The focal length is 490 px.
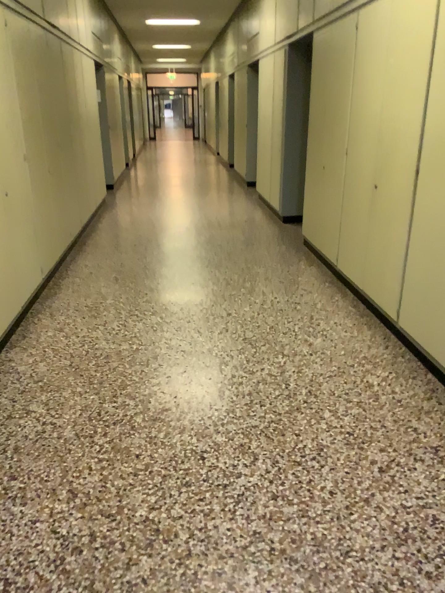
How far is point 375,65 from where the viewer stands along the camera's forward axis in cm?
335

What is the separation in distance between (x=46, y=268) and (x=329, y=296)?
245 cm

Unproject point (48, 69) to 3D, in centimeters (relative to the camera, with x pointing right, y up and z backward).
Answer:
(-162, 207, -460)

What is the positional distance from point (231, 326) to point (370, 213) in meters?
1.31

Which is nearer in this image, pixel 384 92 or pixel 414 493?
pixel 414 493

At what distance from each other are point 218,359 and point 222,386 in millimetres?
320

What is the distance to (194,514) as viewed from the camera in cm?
191

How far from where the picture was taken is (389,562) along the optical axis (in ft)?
5.60

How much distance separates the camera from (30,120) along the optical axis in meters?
3.99

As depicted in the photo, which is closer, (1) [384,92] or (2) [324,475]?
(2) [324,475]

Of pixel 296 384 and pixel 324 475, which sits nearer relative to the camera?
pixel 324 475

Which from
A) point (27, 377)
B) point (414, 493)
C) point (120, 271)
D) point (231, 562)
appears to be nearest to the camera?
point (231, 562)

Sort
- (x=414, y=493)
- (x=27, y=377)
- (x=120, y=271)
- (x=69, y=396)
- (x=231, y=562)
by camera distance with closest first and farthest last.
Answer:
(x=231, y=562) → (x=414, y=493) → (x=69, y=396) → (x=27, y=377) → (x=120, y=271)

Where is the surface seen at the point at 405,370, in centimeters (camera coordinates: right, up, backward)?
(109, -48, -290)

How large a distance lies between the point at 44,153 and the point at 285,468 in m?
3.47

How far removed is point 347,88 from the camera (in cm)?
391

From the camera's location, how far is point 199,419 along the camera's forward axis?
98.6 inches

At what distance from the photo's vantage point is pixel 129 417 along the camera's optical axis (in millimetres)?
2527

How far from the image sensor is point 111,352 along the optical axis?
3178 mm

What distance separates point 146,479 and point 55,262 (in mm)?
3046

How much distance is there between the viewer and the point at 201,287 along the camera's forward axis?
428 centimetres

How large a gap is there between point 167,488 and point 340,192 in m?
3.01

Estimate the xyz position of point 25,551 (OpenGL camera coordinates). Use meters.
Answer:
(-0.71, -0.95, -1.77)
